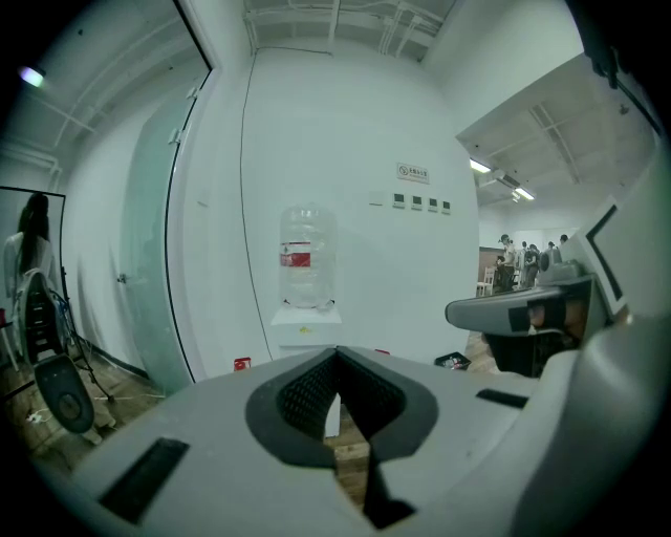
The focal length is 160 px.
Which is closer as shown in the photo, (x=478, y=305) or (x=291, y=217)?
(x=478, y=305)

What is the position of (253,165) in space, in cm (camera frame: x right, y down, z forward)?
(-47.6, -59.5, 75.4)

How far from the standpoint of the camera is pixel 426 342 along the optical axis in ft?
3.45

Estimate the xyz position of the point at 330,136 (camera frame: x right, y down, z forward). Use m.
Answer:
(-0.032, -0.817, 0.814)

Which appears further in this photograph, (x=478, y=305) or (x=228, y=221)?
(x=228, y=221)

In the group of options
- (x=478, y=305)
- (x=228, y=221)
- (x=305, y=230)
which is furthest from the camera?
(x=228, y=221)

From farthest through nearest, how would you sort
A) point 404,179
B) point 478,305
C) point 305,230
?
1. point 404,179
2. point 305,230
3. point 478,305

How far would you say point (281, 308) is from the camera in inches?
29.24

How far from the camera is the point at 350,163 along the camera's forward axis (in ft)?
2.79

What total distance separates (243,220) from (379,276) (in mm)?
844

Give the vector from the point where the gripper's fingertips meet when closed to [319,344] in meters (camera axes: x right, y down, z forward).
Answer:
(-0.078, 0.265, 0.511)

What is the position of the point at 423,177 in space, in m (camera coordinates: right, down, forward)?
(0.608, -0.635, 0.936)

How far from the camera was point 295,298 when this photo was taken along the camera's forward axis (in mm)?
655

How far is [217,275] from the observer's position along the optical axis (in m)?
0.78

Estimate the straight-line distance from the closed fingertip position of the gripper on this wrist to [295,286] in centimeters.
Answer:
55.6

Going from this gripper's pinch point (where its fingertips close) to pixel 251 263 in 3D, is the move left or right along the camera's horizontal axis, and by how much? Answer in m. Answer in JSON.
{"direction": "left", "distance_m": 0.472}

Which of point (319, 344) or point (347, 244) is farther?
point (347, 244)

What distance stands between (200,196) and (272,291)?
655mm

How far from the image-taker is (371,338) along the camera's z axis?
0.97 metres

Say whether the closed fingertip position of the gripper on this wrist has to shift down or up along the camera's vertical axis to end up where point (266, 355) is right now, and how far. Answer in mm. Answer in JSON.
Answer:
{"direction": "down", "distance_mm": 481}

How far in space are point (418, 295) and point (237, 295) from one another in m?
1.14

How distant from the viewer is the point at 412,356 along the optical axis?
1.04 m

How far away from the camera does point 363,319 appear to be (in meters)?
0.95

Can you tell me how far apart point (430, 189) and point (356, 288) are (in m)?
0.87

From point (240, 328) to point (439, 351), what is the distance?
148.7cm

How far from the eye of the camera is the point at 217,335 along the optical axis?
0.78 metres

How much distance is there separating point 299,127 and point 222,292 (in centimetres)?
109.5
